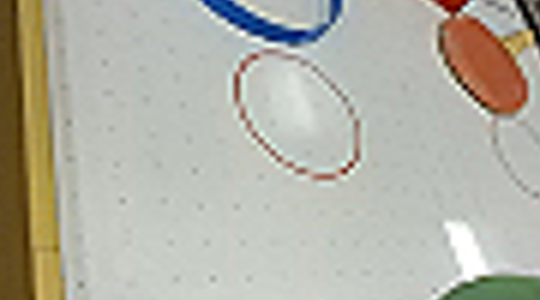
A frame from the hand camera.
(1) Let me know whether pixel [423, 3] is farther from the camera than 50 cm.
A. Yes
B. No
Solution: A
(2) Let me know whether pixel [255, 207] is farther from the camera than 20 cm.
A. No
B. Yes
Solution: B
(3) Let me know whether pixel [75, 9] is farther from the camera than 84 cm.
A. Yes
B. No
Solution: B
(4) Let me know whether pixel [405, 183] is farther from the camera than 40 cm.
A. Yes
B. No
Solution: A
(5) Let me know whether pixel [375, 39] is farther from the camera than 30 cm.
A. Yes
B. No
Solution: A
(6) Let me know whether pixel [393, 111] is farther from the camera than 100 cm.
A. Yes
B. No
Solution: B
